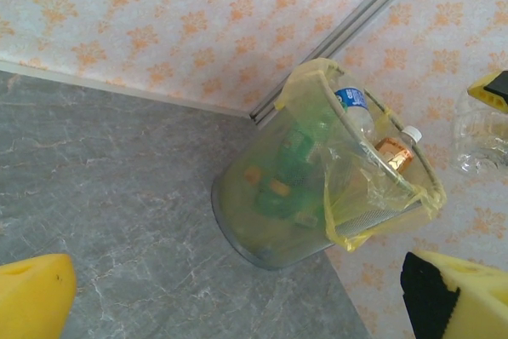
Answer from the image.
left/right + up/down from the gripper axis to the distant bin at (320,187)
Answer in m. The gripper should go 0.110 metres right and 0.169 metres down.
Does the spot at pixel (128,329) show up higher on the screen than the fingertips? No.
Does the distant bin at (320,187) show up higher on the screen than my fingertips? Yes.
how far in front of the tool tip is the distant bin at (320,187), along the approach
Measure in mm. 303 millimetres along the approach axis.
